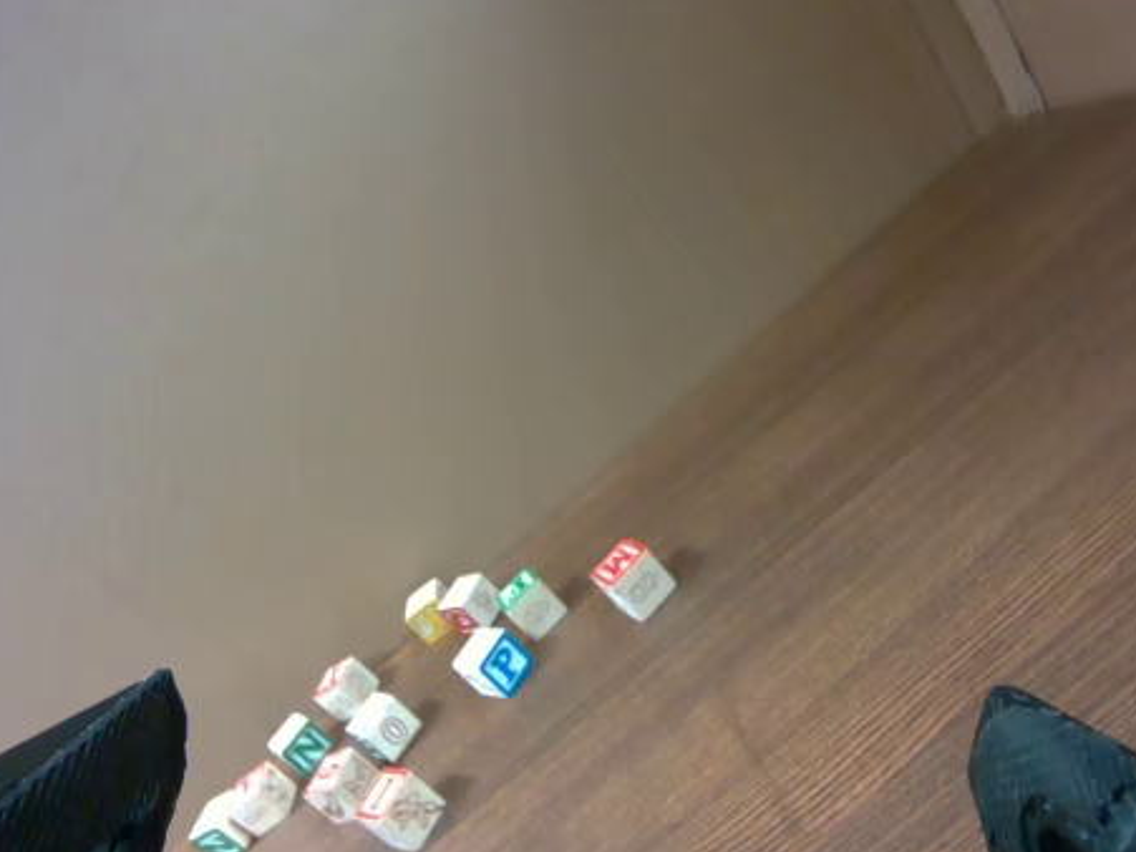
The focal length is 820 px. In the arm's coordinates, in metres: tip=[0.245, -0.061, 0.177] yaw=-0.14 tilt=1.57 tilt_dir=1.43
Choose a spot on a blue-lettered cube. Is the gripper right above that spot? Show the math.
Blue-lettered cube: pixel (494, 661)
Where the gripper would land: below the image
Error right in the image: about -0.202 m
Error up in the image: about 0.313 m
Image right, in the arm's axes = (cos(yaw), sin(yaw)) = (cos(-0.14), sin(-0.14)) = (0.990, -0.140)
Image up, in the arm's axes = (-sin(yaw), cos(yaw)) = (0.140, 0.990)
Move = error right * image right + error up * image up = -0.202 * (0.990, -0.140) + 0.313 * (0.140, 0.990) = (-0.156, 0.338) m
New position = tip + move = (0.245, -0.061) + (-0.156, 0.338) = (0.089, 0.277) m
Distance to move = sqrt((-0.156)^2 + 0.338^2) = 0.372 m
Lined up (within 0.02 m)? 0.372 >= 0.02, so no
